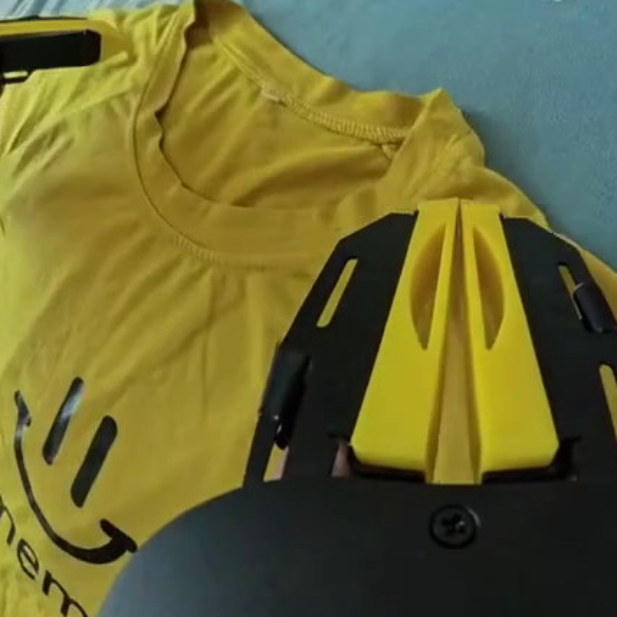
camera distance: the spot at pixel <551, 401> less than the spot at pixel <131, 389>? True or false? true
Guess how far the spot at pixel <272, 69> is from the lens. I need it in centimetres. Just the number. 25.7
How long would a straight line from the spot at pixel <272, 69> to the spot at pixel <551, 401> be, in centimetres? Just the number. 27.6
Is the spot at pixel <308, 9> more than 63 cm from where the picture was taken? True or false? false
Tell me how far into the scene the spot at pixel <414, 6> sits, measured from the camera. I need it in centimetres. Just the number. 22.9
Estimate the true distance between the spot at pixel <322, 38> and the spot at pixel <414, 6>. I need it in centimetres. Just the number. 7.2
Estimate the distance from the camera to the spot at pixel <393, 404>. I need it in centimetres. Just the number. 7.1
distance camera the spot at pixel <322, 38>
I need it in centimetres. Just the number. 25.1
